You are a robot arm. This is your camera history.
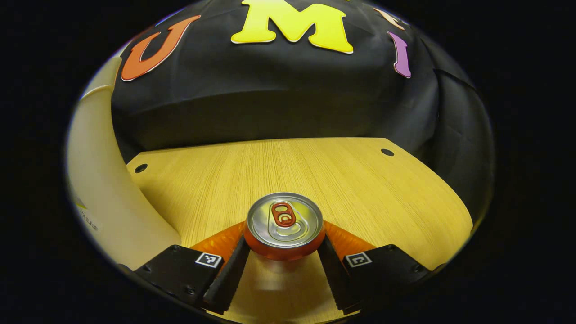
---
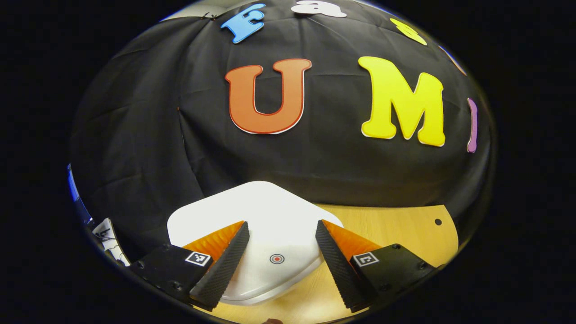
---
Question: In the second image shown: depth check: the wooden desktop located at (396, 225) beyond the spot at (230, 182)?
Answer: No

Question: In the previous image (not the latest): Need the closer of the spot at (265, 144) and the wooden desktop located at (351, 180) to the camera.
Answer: The wooden desktop located at (351, 180)

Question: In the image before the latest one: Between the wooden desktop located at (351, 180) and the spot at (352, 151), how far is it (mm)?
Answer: About 145 mm

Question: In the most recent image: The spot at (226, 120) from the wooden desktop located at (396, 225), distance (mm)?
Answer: About 756 mm

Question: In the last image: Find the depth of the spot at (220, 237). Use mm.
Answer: About 104 mm

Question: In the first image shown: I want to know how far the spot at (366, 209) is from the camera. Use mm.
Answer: About 204 mm

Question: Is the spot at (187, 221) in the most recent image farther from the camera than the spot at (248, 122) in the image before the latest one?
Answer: No

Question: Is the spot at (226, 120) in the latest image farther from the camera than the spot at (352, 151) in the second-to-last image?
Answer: Yes

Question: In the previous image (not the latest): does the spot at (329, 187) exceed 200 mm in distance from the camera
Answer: Yes

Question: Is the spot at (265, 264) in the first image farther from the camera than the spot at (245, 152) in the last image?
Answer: No

